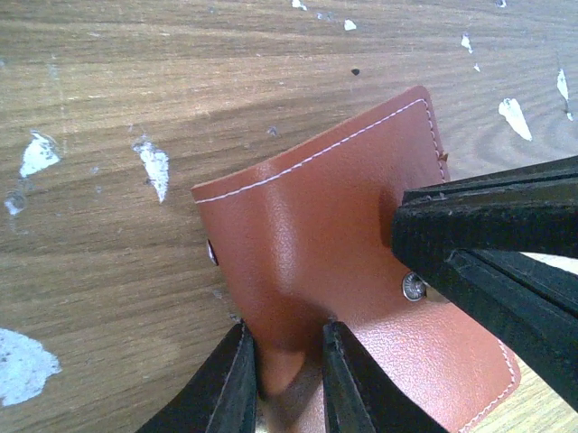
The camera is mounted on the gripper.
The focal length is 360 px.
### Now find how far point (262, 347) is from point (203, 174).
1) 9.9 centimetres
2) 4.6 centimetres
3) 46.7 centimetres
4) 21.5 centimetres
2) 4.6 centimetres

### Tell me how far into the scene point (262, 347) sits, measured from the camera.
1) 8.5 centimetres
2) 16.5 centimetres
1) 8.5 centimetres

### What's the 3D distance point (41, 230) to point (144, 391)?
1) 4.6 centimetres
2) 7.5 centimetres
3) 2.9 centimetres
1) 4.6 centimetres

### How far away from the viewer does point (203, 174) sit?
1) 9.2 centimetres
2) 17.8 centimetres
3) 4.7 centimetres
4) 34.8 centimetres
1) 9.2 centimetres

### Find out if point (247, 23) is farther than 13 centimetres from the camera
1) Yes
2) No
2) No

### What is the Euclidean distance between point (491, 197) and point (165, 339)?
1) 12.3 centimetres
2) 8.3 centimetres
2) 8.3 centimetres

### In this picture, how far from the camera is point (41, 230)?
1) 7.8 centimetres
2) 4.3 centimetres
1) 7.8 centimetres

